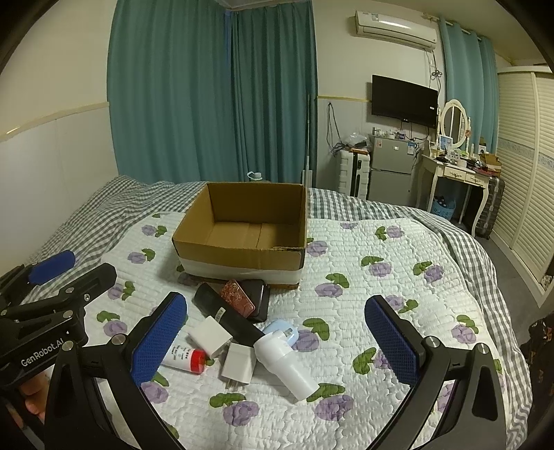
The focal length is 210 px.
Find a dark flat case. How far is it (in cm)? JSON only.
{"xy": [260, 297], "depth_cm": 33.6}
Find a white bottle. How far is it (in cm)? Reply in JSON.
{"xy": [284, 363], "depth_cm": 22.2}
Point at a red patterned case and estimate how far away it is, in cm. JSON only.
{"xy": [238, 303], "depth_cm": 32.1}
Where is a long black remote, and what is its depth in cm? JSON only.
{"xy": [224, 317], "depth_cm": 30.2}
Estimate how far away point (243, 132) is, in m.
2.218
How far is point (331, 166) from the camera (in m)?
2.158
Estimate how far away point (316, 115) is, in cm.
194.5
